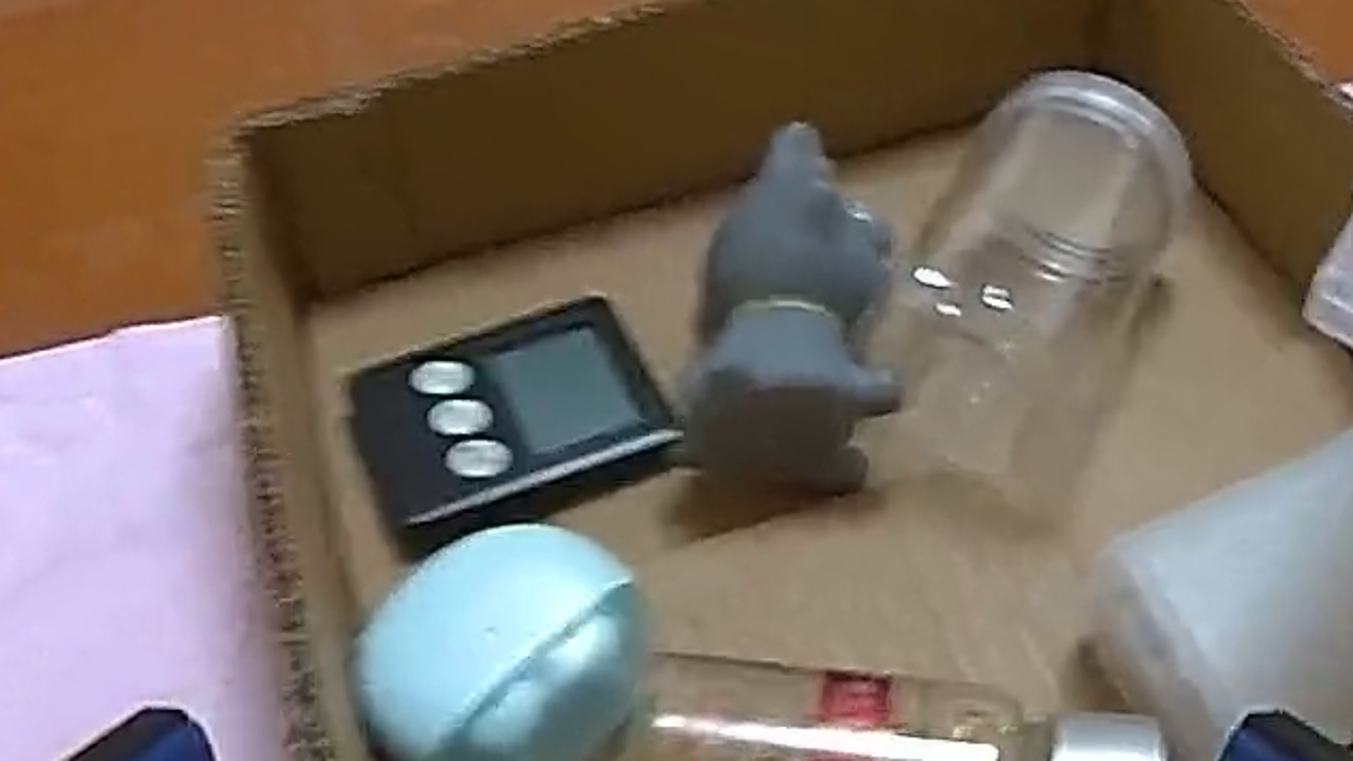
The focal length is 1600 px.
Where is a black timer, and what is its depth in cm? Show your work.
Position in the image: (539, 413)
Endpoints: (368, 469), (650, 376)
Span in pixels = sqrt((650 - 368)^2 + (469 - 376)^2) = 297 px
Actual span ≈ 6.9 cm
Depth = focal length * actual span / span in pixels = 1600 * 6.9 / 297 = 37.2 cm
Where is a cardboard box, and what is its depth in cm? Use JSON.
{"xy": [385, 221], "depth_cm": 40.2}
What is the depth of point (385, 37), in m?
0.52
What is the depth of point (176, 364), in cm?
41.1
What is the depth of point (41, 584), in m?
0.36
